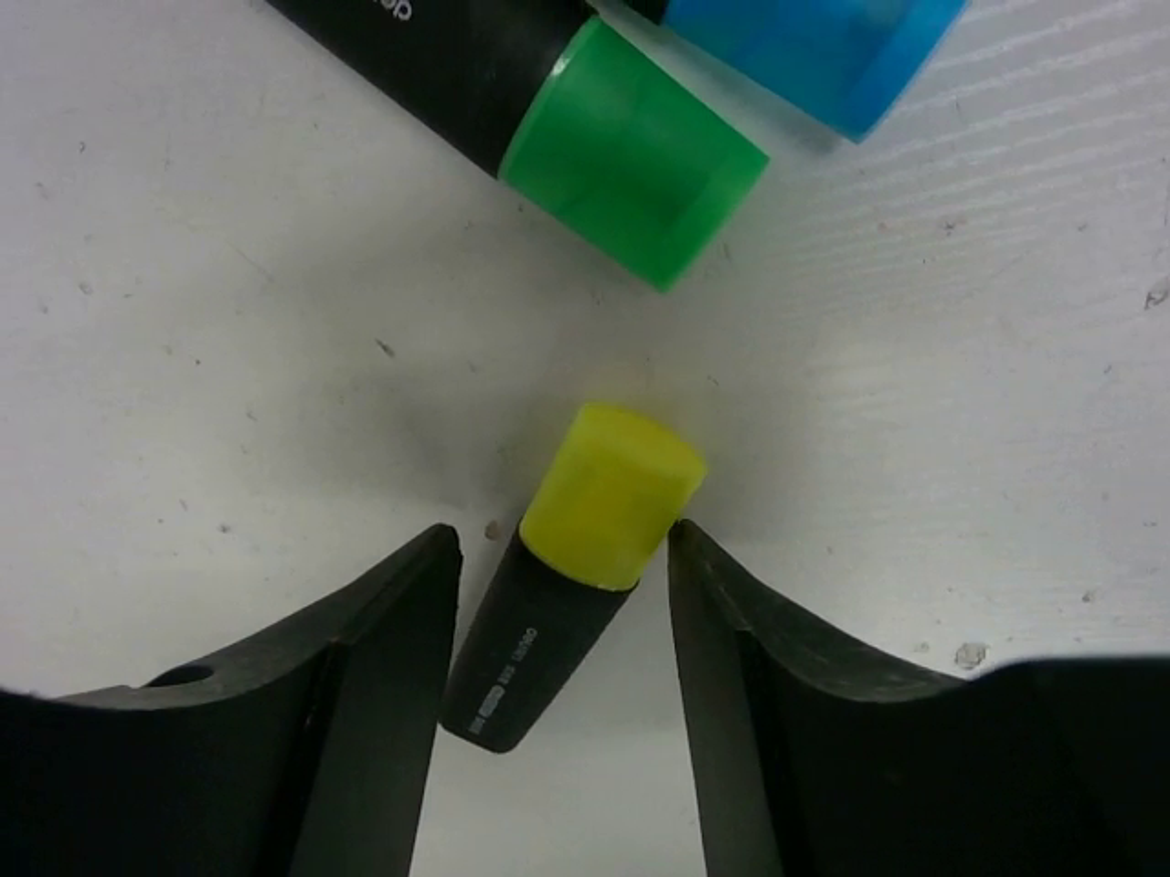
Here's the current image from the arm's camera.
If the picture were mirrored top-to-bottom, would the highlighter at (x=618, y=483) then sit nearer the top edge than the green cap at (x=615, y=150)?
yes

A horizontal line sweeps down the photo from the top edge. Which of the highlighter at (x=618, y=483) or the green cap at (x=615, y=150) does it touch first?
the green cap

